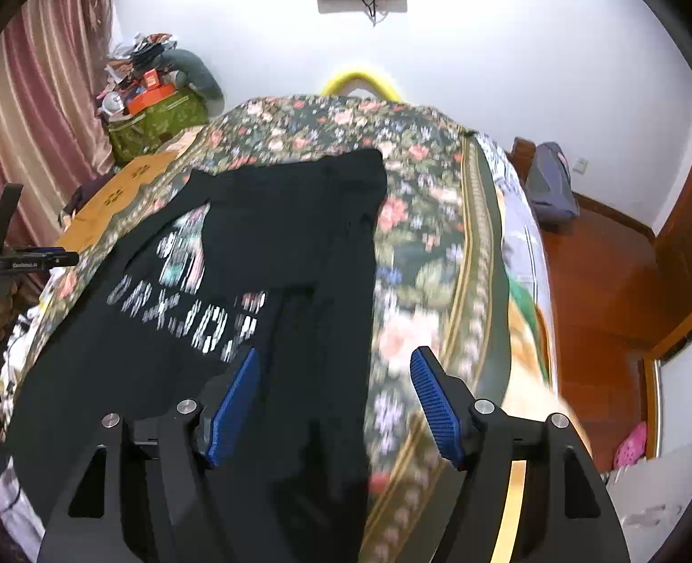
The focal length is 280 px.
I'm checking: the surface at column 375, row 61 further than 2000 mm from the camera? No
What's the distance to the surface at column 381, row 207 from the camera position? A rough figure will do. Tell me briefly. Roughly 318 mm.
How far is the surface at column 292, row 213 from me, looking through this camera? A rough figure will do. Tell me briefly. About 280 mm from the camera.
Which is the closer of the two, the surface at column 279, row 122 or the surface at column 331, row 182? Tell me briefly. The surface at column 331, row 182 is closer to the camera.
